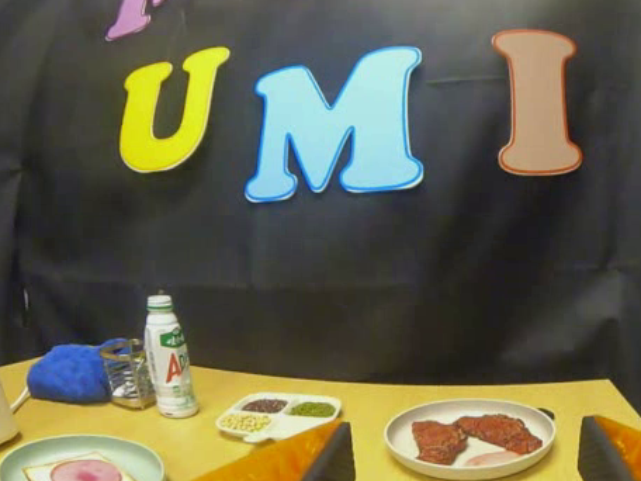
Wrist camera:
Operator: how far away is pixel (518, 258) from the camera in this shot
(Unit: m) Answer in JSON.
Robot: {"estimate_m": 0.539}
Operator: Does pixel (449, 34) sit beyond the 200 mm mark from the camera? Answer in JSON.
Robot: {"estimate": true}
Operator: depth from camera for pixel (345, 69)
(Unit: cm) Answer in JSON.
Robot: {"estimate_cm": 61.0}
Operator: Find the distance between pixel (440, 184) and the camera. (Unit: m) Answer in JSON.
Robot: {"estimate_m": 0.563}
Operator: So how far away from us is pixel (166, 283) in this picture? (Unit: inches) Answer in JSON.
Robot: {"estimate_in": 28.5}
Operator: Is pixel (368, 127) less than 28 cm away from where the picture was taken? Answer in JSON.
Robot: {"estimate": false}
